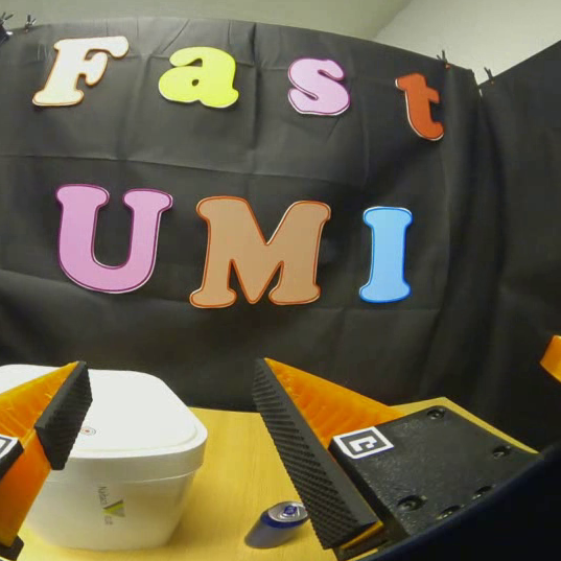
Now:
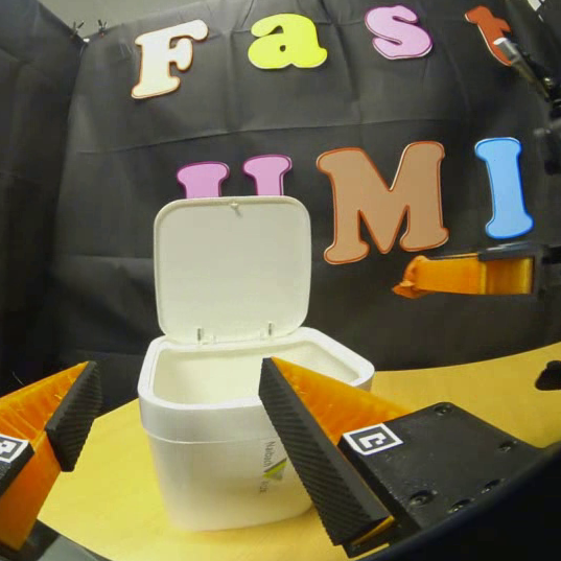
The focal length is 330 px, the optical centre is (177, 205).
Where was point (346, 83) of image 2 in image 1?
[248, 129]
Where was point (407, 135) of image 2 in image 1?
[297, 192]
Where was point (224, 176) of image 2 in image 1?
[103, 202]
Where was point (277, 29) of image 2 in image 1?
[196, 62]
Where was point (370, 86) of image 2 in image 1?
[271, 137]
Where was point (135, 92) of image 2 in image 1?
[36, 98]
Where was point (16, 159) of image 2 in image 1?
out of view
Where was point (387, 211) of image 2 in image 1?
[260, 264]
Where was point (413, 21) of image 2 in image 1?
[338, 78]
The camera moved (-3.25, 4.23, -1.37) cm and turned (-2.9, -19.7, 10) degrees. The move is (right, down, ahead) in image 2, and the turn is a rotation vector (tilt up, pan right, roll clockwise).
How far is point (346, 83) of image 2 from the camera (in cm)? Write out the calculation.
Match in image 1: (248, 129)
Lens distortion: too large to triangulate
Estimated depth: about 69.1 cm
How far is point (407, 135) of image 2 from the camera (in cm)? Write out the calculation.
Match in image 1: (297, 192)
Lens distortion: too large to triangulate
Estimated depth: about 61.2 cm
